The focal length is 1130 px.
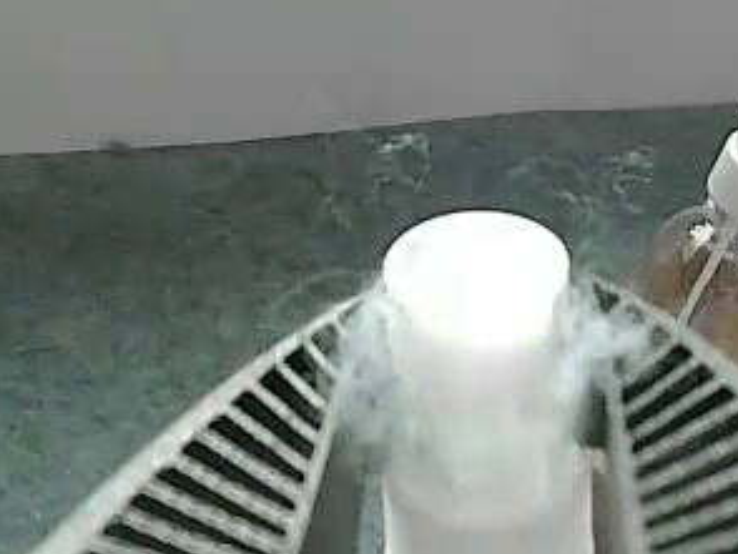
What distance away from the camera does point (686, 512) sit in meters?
0.095

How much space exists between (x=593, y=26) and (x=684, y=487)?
0.477 m

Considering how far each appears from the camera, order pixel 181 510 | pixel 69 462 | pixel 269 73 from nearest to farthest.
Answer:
pixel 181 510
pixel 69 462
pixel 269 73

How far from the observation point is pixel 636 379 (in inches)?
4.35

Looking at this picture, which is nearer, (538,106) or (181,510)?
(181,510)

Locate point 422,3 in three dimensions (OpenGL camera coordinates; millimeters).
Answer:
(23, 121, -494)

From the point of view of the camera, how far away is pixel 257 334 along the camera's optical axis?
39.8 centimetres

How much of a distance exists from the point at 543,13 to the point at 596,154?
0.245ft

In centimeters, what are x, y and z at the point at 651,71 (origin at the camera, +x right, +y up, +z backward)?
(15.0, 10.9, -58.4)

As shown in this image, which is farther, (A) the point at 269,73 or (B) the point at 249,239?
(A) the point at 269,73

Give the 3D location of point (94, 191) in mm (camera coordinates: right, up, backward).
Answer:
(-105, 33, -447)

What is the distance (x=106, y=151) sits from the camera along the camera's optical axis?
18.52 inches

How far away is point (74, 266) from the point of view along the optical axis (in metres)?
0.409

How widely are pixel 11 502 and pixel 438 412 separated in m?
0.241

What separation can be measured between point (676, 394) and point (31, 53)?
37.5cm

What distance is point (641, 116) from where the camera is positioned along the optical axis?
1.939 feet

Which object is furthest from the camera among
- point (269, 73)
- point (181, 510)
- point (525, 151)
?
point (525, 151)

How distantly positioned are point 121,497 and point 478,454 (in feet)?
0.111

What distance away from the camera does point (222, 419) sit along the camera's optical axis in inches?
4.41

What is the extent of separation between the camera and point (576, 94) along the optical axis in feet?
1.875

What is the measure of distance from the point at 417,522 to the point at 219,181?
1.178 ft

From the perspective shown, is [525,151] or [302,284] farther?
[525,151]

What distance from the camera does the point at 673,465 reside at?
0.100 meters
